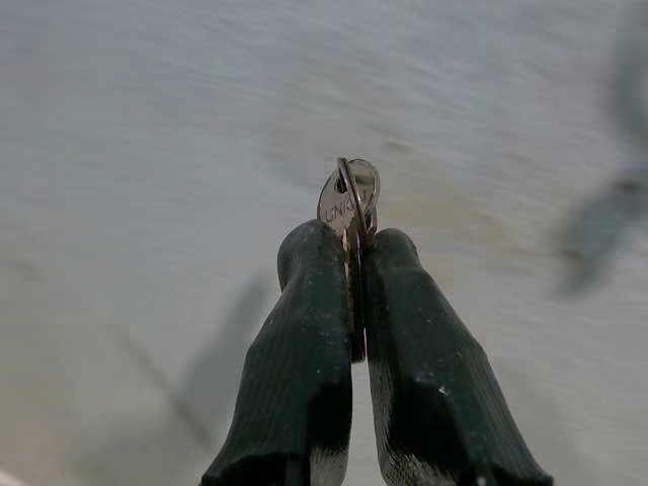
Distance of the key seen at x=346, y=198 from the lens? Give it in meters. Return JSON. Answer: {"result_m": 0.110}
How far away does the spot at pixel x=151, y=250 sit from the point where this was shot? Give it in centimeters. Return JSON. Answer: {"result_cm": 22.3}
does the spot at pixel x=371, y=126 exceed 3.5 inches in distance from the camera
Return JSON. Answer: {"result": true}
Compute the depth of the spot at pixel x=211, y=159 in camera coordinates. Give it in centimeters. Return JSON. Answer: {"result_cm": 17.7}
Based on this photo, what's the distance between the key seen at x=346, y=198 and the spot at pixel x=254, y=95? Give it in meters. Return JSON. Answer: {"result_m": 0.070}
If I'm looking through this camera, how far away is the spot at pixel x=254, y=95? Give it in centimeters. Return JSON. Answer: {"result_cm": 15.4}
